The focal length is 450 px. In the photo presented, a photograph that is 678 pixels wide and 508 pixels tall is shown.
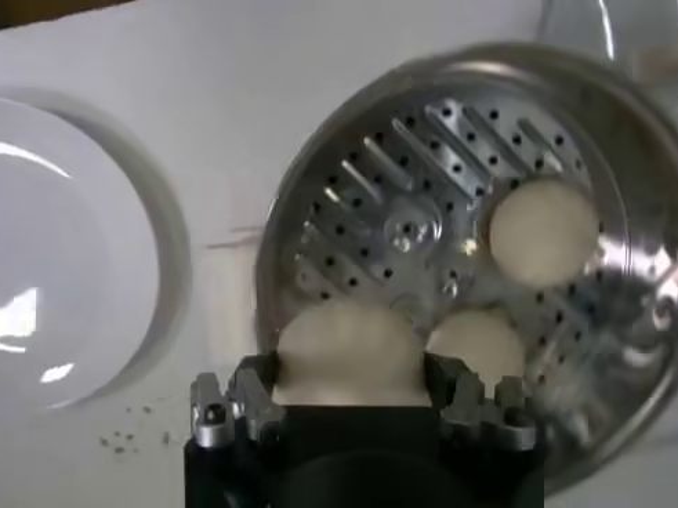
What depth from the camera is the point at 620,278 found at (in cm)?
35.4

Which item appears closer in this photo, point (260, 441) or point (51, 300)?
point (260, 441)

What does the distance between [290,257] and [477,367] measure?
15.7 cm

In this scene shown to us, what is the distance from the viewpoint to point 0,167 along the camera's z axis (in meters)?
0.43

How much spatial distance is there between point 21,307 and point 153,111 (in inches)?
9.84

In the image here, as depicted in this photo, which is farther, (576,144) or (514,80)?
(576,144)

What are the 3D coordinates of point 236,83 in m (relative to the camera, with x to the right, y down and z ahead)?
(-0.102, -0.170, 0.449)

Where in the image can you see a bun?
[348,356]

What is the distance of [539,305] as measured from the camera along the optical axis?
36.2 centimetres

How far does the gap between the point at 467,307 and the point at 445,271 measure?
0.114 ft

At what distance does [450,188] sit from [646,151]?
0.414 ft

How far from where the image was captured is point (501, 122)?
1.095ft

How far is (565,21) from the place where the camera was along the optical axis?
0.47m

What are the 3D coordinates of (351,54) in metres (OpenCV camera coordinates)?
(0.012, -0.201, 0.456)

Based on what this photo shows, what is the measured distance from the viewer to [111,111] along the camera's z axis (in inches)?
17.38

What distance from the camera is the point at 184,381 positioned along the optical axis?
500 mm

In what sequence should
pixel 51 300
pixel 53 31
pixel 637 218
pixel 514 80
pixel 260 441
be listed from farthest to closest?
pixel 51 300 → pixel 53 31 → pixel 637 218 → pixel 514 80 → pixel 260 441

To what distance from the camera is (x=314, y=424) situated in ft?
0.50
